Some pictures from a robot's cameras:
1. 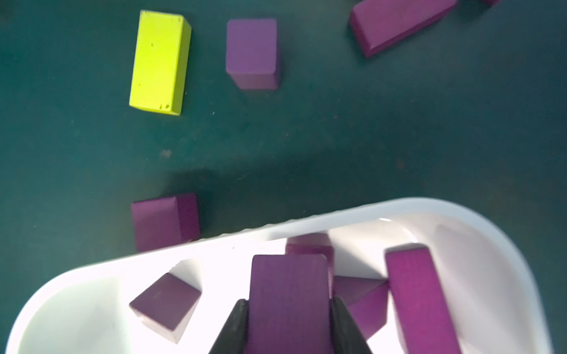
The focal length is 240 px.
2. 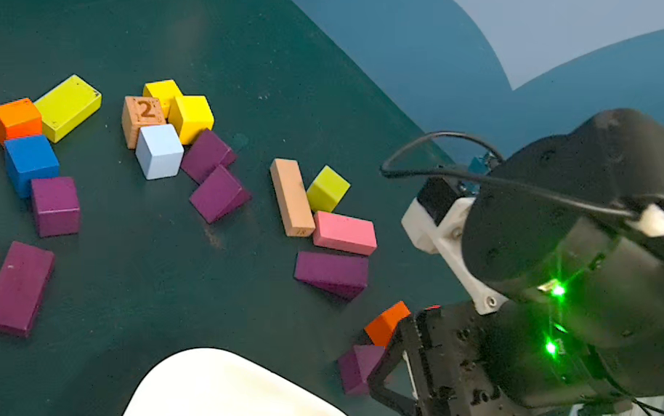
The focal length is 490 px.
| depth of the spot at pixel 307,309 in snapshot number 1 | 79 mm |
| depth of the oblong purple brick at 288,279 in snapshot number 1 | 84 mm |
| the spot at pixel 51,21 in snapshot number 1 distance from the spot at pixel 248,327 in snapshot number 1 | 248 mm |
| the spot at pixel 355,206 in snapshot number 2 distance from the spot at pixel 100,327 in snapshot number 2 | 275 mm |
